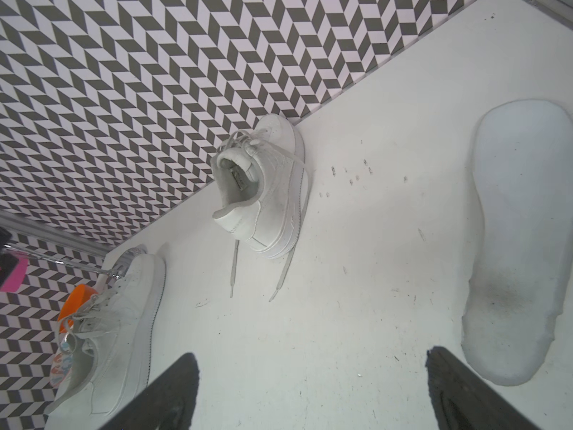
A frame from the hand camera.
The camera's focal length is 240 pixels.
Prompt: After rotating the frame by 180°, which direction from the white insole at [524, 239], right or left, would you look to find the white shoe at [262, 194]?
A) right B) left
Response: A

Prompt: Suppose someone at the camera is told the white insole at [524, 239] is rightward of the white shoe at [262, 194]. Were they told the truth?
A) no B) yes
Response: B

